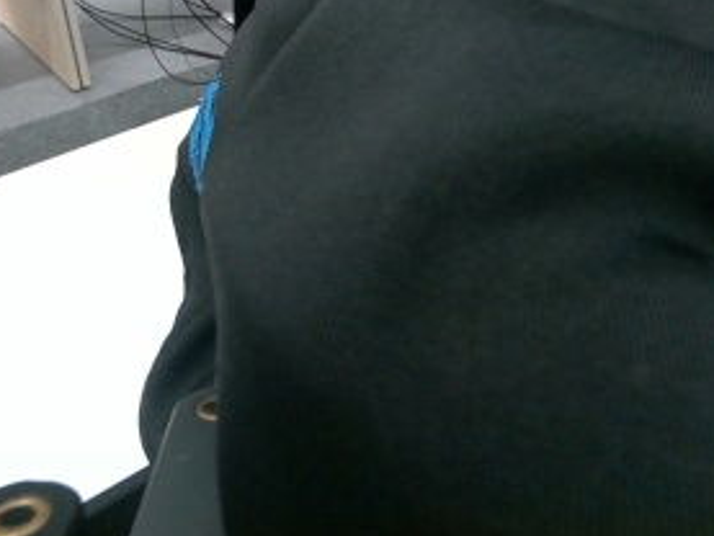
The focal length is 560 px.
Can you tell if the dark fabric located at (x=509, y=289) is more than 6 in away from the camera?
no

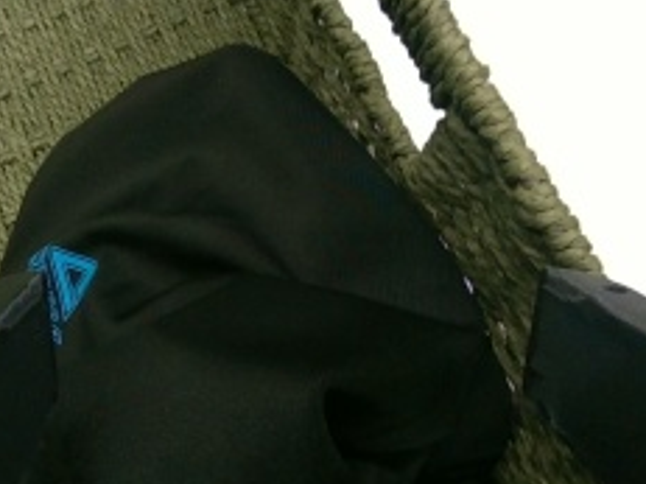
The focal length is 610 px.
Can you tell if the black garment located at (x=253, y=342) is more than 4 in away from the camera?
yes

